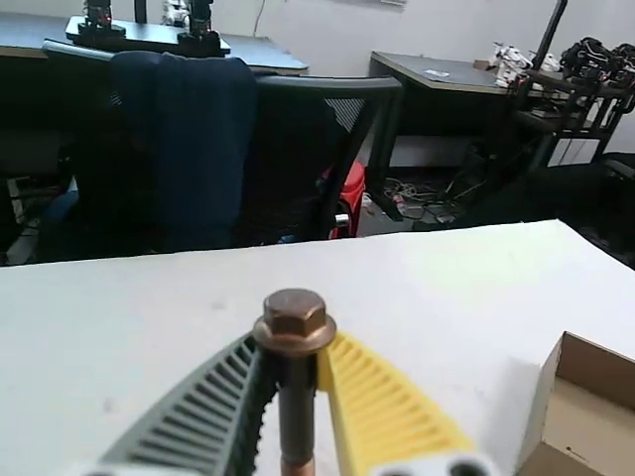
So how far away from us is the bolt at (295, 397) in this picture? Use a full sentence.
Relative to the camera, the bolt at (295, 397) sits at a depth of 120 millimeters.
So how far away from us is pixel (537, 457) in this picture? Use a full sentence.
Relative to the camera, pixel (537, 457) sits at a depth of 359 millimeters.
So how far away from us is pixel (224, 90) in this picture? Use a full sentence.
Relative to the camera, pixel (224, 90) sits at a depth of 653 millimeters.
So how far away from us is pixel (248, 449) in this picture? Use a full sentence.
Relative to the camera, pixel (248, 449) sits at a depth of 85 millimeters.
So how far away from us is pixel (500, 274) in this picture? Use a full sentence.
Relative to the camera, pixel (500, 274) sits at a depth of 661 millimeters.
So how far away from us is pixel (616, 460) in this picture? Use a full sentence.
Relative to the camera, pixel (616, 460) sits at a depth of 426 millimeters.
